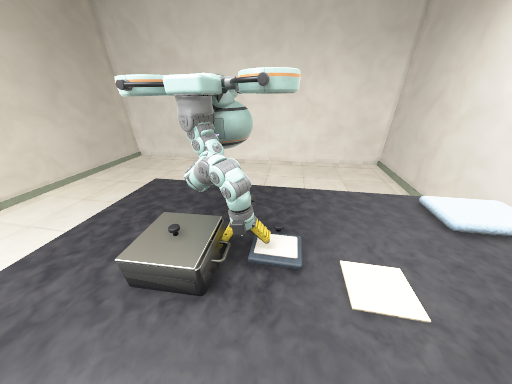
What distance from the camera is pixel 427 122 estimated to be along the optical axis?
7.364ft

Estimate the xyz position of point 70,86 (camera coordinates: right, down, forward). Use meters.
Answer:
(-2.986, -1.698, 2.910)

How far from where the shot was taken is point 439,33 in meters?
2.16

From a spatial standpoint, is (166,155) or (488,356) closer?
(488,356)

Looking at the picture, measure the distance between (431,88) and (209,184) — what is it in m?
3.11

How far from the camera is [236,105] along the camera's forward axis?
0.84 m

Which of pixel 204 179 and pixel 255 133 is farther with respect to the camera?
pixel 255 133

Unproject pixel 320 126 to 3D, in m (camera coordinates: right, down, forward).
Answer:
(1.182, -1.201, 3.313)

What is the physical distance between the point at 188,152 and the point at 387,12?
402.1 centimetres

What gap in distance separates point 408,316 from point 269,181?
2526 mm

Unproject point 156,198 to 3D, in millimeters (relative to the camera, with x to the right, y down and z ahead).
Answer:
(-498, 33, 905)

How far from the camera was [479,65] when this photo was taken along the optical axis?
1.65m

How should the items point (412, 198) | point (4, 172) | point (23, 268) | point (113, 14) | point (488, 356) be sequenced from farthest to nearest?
point (113, 14)
point (4, 172)
point (412, 198)
point (23, 268)
point (488, 356)

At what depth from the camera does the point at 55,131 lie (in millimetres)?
2768

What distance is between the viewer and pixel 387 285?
46.4cm

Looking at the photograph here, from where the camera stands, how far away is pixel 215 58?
123.36 inches

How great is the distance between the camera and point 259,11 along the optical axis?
8.984 feet

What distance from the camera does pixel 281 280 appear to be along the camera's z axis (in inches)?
19.35

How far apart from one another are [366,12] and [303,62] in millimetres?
966

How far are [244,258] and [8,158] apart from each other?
144.48 inches

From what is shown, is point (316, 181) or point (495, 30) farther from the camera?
point (316, 181)

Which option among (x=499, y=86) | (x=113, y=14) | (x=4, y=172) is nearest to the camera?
(x=499, y=86)

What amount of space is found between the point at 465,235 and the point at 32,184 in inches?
171.65
